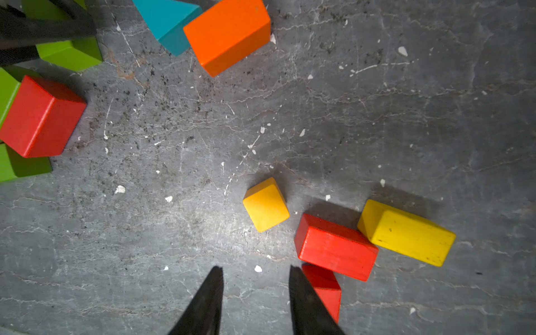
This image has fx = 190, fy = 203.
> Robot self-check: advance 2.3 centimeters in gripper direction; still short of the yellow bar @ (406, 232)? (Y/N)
Y
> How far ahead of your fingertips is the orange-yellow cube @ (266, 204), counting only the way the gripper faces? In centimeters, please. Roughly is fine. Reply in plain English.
In the gripper's forward direction, the gap from the tips to the orange-yellow cube @ (266, 204) measures 6 centimeters.
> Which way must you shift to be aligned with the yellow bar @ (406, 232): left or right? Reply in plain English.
Measured against the claw, the yellow bar @ (406, 232) lies right.
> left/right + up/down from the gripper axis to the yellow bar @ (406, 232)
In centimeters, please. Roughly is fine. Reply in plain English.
The in-plane displacement from the gripper axis to the yellow bar @ (406, 232) amounts to 12 centimeters right and 2 centimeters down.
